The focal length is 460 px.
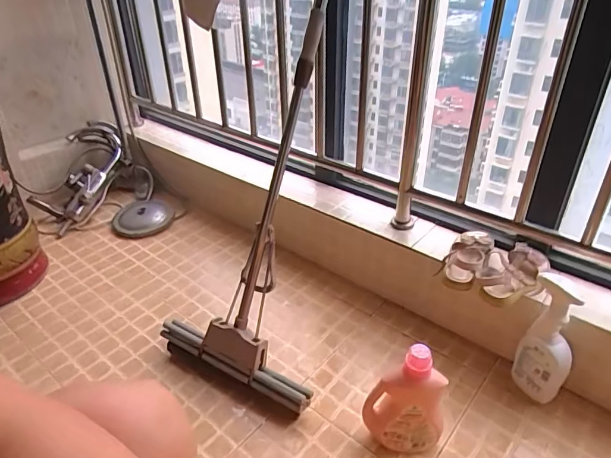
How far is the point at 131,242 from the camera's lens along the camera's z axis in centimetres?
147.5

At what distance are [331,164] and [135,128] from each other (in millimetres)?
874

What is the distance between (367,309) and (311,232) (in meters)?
0.291

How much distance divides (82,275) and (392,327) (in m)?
0.911

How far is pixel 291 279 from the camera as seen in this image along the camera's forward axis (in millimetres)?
1371

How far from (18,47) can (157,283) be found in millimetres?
892

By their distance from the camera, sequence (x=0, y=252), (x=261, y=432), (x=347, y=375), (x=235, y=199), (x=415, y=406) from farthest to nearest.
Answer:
1. (x=235, y=199)
2. (x=0, y=252)
3. (x=347, y=375)
4. (x=261, y=432)
5. (x=415, y=406)

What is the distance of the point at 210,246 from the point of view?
151.6cm

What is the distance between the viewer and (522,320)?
97.7 centimetres

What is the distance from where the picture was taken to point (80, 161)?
5.383 ft

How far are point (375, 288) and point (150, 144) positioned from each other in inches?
39.31

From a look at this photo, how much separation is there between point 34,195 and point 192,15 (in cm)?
81.4

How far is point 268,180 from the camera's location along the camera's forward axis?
63.41 inches

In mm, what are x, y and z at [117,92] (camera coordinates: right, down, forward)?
(-677, -493, 1655)

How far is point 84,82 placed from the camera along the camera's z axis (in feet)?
5.295

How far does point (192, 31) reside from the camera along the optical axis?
1.378 meters

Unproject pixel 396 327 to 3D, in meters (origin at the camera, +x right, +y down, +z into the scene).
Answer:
(0.238, 0.256, 1.188)

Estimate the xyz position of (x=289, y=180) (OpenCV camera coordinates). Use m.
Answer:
(-0.052, -0.158, 1.493)

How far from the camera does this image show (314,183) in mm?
1470

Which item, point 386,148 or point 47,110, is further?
point 47,110

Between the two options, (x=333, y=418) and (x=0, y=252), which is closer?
(x=333, y=418)

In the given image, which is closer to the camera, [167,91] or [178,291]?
[178,291]

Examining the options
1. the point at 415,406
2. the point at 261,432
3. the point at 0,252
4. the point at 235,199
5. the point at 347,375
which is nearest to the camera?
the point at 415,406
